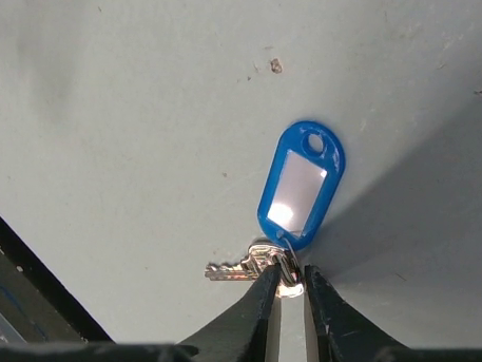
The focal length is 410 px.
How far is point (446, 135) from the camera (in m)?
0.105
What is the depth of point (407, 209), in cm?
12.1
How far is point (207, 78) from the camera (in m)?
0.135
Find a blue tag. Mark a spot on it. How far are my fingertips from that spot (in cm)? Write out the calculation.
Where the fingertips would meet: at (292, 271), depth ~ 14.9 cm
Blue tag: at (308, 163), depth ~ 12.8 cm
Ahead = object depth - fingertip depth = 12.8 - 14.9 = -2.1 cm
Right of the fingertips ~ 0.5 cm
Down from the fingertips ~ -3.6 cm
Distance = sqrt(ahead**2 + right**2 + down**2) = sqrt((-2.1)**2 + 0.5**2 + (-3.6)**2) = 4.2 cm
